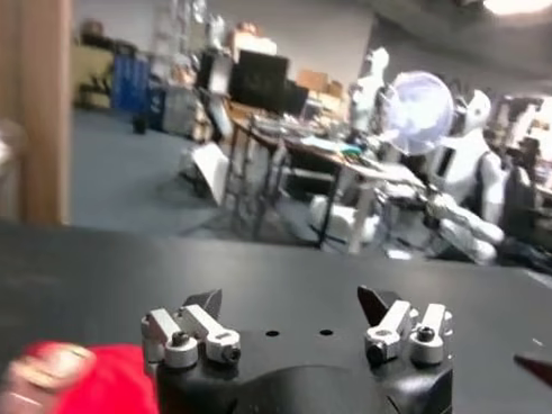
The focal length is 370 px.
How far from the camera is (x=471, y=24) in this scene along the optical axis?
650.3cm

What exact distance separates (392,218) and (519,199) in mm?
1499

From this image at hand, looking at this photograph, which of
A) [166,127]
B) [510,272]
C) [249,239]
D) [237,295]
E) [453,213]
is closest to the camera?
[237,295]

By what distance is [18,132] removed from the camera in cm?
96.4

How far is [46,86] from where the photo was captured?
2.940 ft

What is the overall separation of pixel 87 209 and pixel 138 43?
534.9 centimetres

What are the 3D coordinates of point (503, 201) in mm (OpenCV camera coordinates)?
(1093, -24, 1761)

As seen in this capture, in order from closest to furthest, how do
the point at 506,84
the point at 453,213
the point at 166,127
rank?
the point at 453,213 → the point at 166,127 → the point at 506,84

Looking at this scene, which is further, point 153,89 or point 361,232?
point 153,89

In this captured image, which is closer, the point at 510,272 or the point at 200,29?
the point at 510,272

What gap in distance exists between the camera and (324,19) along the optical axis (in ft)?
22.24

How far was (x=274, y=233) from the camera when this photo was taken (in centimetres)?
284.6

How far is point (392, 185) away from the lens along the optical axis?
2.12 metres

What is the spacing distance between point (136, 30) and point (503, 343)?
765.3 centimetres

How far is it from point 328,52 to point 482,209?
5953 millimetres

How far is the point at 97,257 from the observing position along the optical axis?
484mm

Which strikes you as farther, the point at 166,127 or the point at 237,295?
the point at 166,127

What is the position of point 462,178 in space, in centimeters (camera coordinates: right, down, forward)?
(95.1, -14.5, 187.1)

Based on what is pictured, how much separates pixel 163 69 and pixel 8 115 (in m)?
6.43

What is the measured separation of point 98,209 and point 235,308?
249.3 cm

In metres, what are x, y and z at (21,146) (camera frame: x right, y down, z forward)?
(-0.671, -0.158, 0.971)

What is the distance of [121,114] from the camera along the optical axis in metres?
6.79

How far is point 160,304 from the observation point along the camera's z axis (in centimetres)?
42.1
